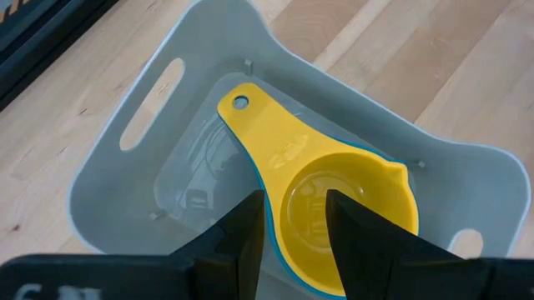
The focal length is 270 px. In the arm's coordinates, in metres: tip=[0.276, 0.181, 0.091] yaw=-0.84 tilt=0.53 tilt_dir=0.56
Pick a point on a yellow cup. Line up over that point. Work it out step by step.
Yellow cup: pixel (306, 163)
Where the gripper would land: (281, 199)
Error right in the picture ≈ 0.014 m
Error up in the picture ≈ 0.020 m
Picture right, in the arm's axes = (cos(yaw), sin(yaw)) = (cos(-0.84), sin(-0.84)) = (0.667, -0.745)
Picture up, in the arm's axes = (-sin(yaw), cos(yaw)) = (0.745, 0.667)
Move = error right × picture right + error up × picture up = 0.014 × (0.667, -0.745) + 0.020 × (0.745, 0.667) = (0.024, 0.003) m
Goal = tip + move = (0.276, 0.181) + (0.024, 0.003) = (0.300, 0.184) m
Length of the move = √(0.024² + 0.003²) = 0.024 m
Lined up to begin with (within 0.02 m)? 0.024 ≥ 0.02, so no
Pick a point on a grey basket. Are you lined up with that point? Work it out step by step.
Grey basket: pixel (173, 175)
Where the gripper would land: (281, 199)
Error right in the picture ≈ -0.072 m
Error up in the picture ≈ 0.017 m
Picture right, in the arm's axes = (cos(yaw), sin(yaw)) = (cos(-0.84), sin(-0.84)) = (0.667, -0.745)
Picture up, in the arm's axes = (-sin(yaw), cos(yaw)) = (0.745, 0.667)
Move = error right × picture right + error up × picture up = -0.072 × (0.667, -0.745) + 0.017 × (0.745, 0.667) = (-0.035, 0.065) m
Goal = tip + move = (0.276, 0.181) + (-0.035, 0.065) = (0.241, 0.246) m
Length of the move = √((-0.035)² + 0.065²) = 0.074 m
Lined up (within 0.02 m)? 0.074 ≥ 0.02, so no
